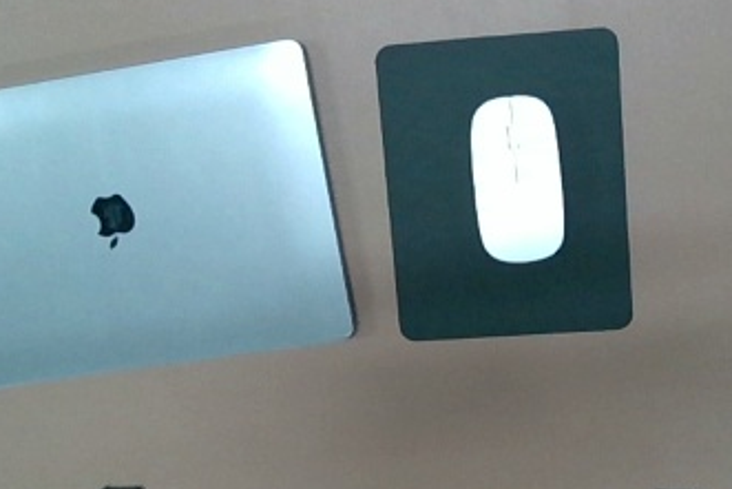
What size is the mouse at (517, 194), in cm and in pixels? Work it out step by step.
Real size: about 11.5 cm
Endpoints: (510, 95), (523, 263)
Size in pixels = sqrt((523 - 510)^2 + (263 - 95)^2) = 169 px
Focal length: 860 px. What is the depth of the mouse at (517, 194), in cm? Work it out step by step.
Depth = focal length * real size / size in pixels = 860 * 11.5 / 169 = 58.5 cm
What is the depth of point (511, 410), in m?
0.608
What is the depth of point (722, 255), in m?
0.582
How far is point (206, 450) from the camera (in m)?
0.627
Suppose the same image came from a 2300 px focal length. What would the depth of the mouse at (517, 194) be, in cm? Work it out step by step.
Depth = focal length * real size / size in pixels = 2300 * 11.5 / 169 = 156.5 cm
